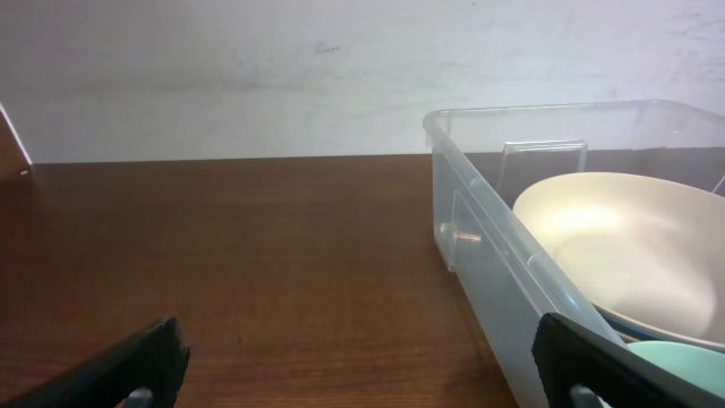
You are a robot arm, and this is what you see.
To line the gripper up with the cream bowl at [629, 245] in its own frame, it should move 253 mm right and 115 mm down.
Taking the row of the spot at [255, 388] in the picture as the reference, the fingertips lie above it.
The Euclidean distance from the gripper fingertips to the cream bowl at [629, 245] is 358 mm.
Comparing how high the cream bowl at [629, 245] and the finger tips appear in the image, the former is higher.
